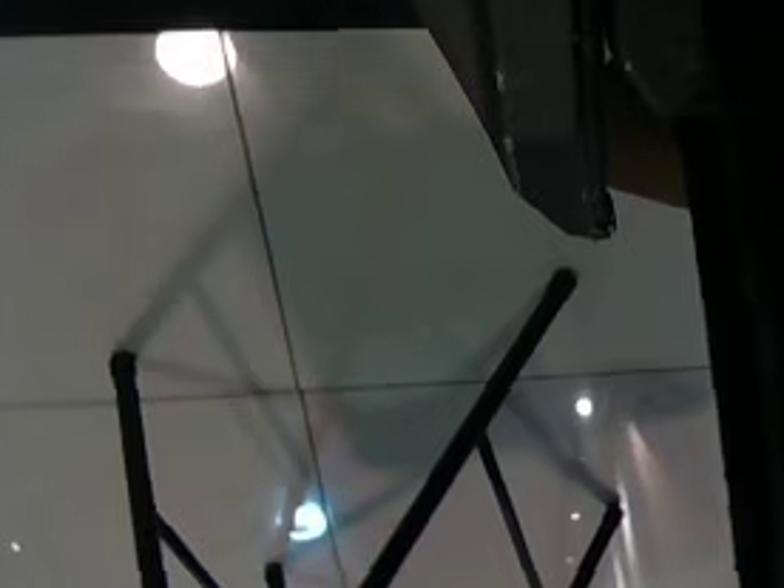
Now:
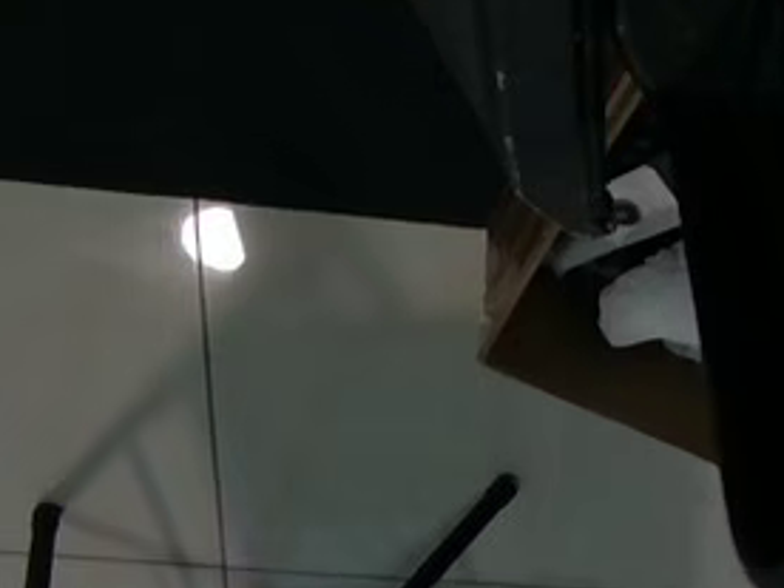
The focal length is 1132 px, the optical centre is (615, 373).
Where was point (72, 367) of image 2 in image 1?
[123, 220]
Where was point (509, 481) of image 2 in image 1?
[568, 276]
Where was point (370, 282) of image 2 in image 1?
[409, 96]
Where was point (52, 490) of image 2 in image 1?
[123, 338]
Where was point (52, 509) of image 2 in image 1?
[127, 357]
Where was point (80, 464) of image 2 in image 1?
[147, 311]
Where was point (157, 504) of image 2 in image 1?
[227, 340]
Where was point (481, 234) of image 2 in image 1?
hidden
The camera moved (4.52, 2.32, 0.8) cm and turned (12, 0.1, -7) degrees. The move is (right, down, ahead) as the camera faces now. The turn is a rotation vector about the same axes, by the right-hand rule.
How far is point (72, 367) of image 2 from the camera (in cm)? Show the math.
Same point in image 1: (123, 220)
Lens distortion: small
Corrected for the turn = (123, 220) rotated by (-12, -0.1, 7) degrees = (134, 399)
Parallax in x = 134 - 72 = 62 px
Pixels from centre = 134 - 615 = -481 px
Depth = (focal length * move right - pixels from centre * move ahead) / parallax = (1132 * 4.52 - (-481) * 0.8) / 62 = (5116.64 - (-384.8)) / 62 = 5501.44 / 62 = 88.7 cm
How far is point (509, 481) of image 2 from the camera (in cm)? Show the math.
Same point in image 1: (568, 276)
Lens distortion: small
Corrected for the turn = (568, 276) rotated by (-12, -0.1, 7) degrees = (564, 508)
Parallax in x = 564 - 509 = 55 px
Pixels from centre = 564 - 615 = -51 px
Depth = (focal length * move right - pixels from centre * move ahead) / parallax = (1132 * 4.52 - (-51) * 0.8) / 55 = (5116.64 - (-40.8)) / 55 = 5157.44 / 55 = 93.8 cm
